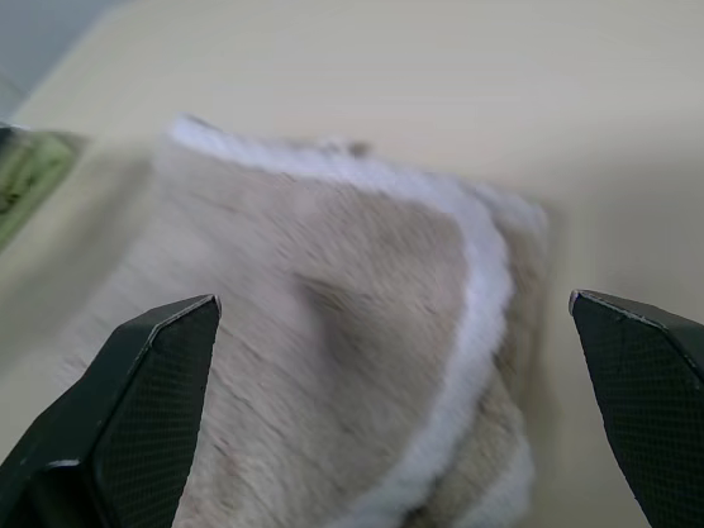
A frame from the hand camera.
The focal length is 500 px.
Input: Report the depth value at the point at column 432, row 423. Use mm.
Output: 112 millimetres
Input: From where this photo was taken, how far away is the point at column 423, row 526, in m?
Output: 0.105 metres
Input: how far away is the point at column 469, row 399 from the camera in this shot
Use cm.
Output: 11.2 centimetres
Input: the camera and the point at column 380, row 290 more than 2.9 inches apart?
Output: yes
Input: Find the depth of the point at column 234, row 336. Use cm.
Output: 14.5 centimetres
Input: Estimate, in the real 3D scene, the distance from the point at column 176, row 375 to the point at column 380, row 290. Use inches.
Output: 2.5 inches
